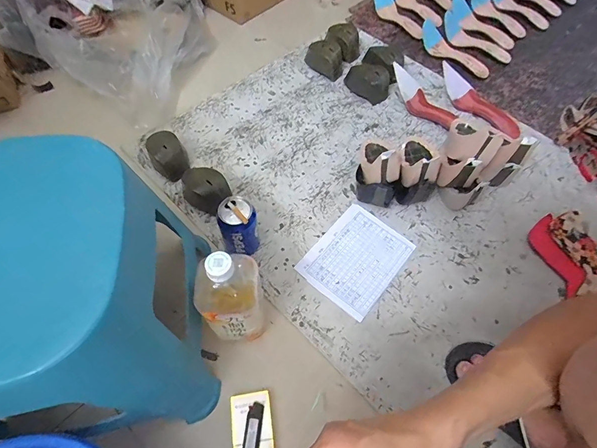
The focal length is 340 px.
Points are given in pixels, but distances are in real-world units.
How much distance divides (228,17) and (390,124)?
605mm

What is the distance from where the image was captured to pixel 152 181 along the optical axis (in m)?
0.720

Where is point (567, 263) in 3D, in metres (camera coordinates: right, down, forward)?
(0.515, 0.076, 0.649)

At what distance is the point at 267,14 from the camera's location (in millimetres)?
1069

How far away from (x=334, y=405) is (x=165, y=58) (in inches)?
32.17

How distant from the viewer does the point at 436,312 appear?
593mm

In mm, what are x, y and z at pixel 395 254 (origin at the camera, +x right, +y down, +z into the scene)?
(183, 58, 643)

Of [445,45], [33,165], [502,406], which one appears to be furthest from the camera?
[445,45]

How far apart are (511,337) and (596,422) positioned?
155 mm

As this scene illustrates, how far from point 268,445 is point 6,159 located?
0.463 m

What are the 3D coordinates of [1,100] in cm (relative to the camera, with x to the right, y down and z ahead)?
(-66.4, -27.7, 77.2)

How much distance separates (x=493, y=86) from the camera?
3.014ft

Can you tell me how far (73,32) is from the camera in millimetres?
804

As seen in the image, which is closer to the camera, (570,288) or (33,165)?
(33,165)

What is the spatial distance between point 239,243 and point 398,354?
31.7 centimetres

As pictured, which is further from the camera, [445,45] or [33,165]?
[445,45]

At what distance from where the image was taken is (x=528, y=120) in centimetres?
86.2

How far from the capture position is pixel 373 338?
1.848ft

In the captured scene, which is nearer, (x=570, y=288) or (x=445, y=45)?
(x=570, y=288)

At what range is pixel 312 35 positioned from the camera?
3.281 feet

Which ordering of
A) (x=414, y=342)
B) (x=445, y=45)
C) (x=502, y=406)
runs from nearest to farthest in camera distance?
1. (x=502, y=406)
2. (x=414, y=342)
3. (x=445, y=45)

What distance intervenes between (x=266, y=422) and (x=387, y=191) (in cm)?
42.9

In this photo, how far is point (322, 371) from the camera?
54.1 cm
